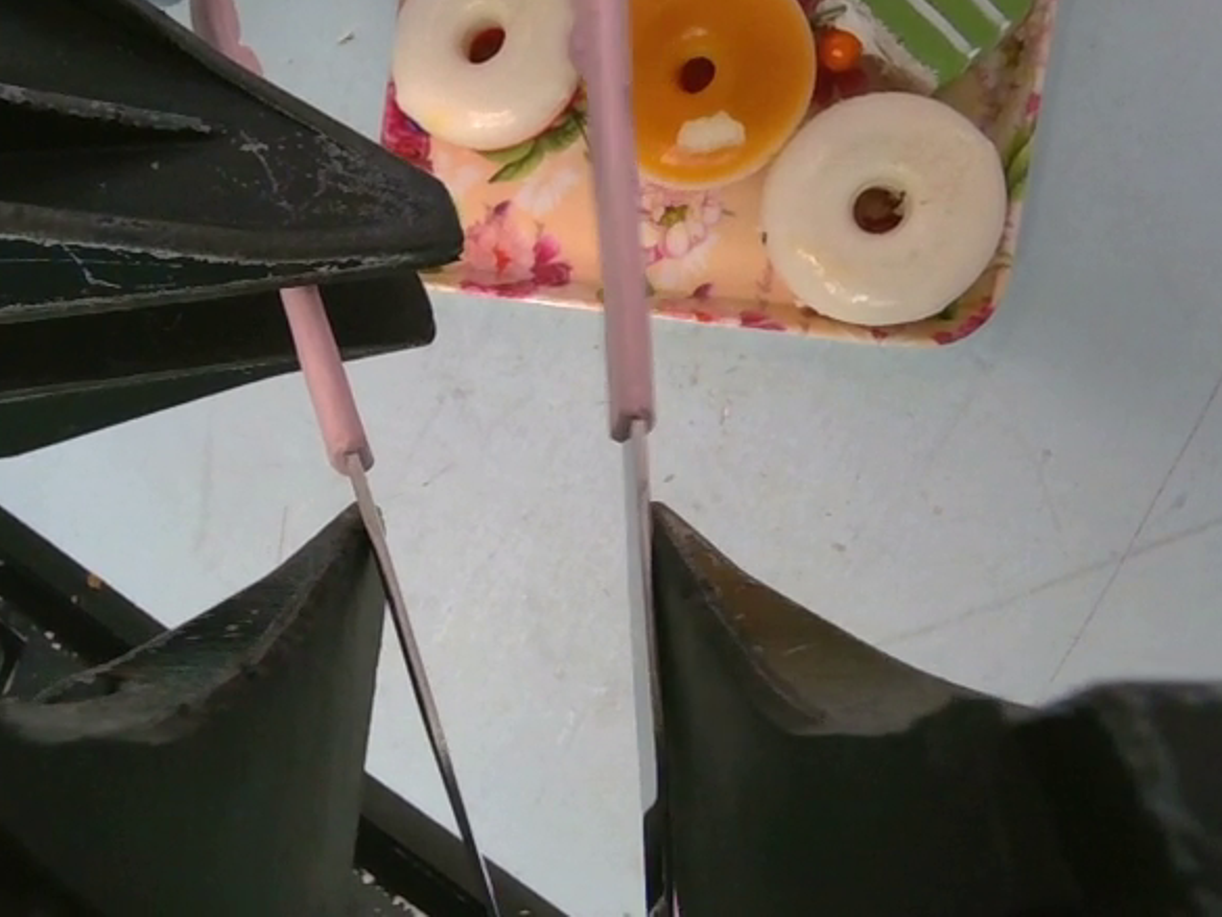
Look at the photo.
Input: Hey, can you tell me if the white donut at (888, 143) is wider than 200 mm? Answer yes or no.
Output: no
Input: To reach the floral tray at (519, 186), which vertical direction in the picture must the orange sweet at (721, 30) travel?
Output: down
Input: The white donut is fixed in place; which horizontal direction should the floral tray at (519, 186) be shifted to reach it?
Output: right
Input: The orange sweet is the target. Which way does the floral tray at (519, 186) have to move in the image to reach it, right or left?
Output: right
